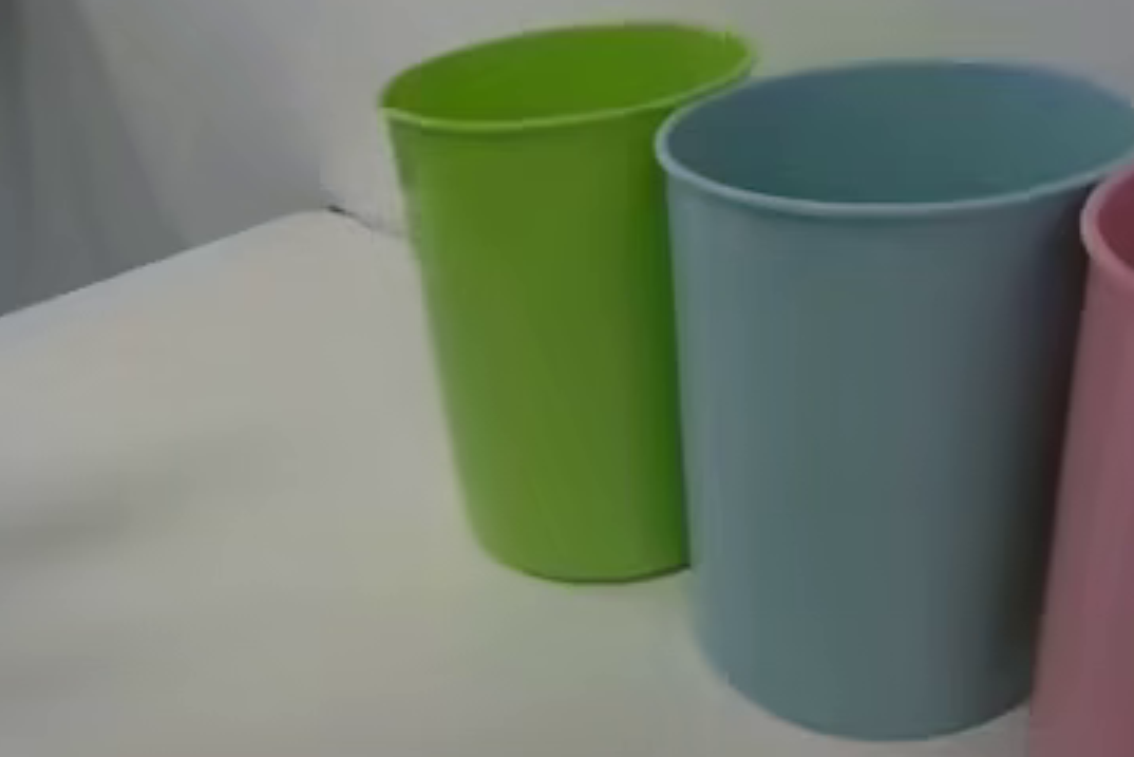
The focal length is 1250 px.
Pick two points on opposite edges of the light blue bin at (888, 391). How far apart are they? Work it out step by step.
Physical size: about 26.7 cm
Edge pixels: (901, 61), (901, 739)
Size in pixels = 739 - 61 = 678 px
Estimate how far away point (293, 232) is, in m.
1.045
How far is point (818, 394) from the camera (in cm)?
40.9
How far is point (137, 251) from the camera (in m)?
1.521
